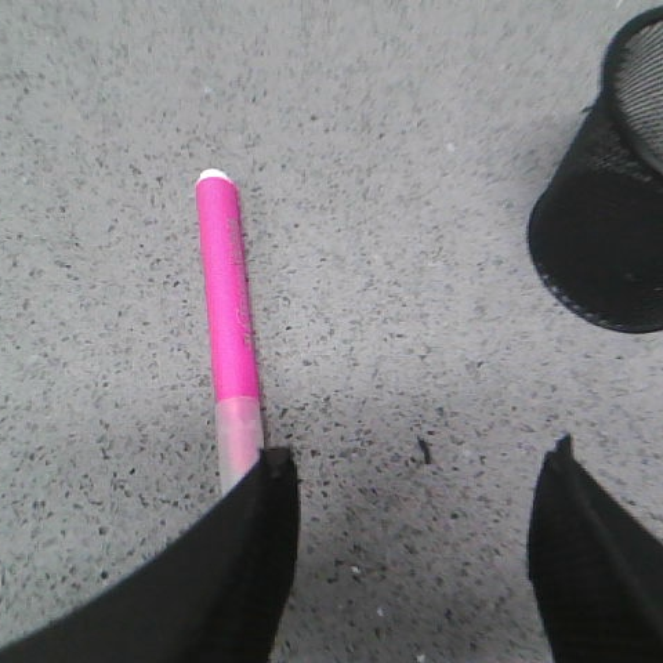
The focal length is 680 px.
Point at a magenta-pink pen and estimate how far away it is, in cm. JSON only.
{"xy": [235, 376], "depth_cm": 24.0}
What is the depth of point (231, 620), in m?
0.074
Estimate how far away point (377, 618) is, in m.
0.228
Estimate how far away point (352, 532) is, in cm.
23.8
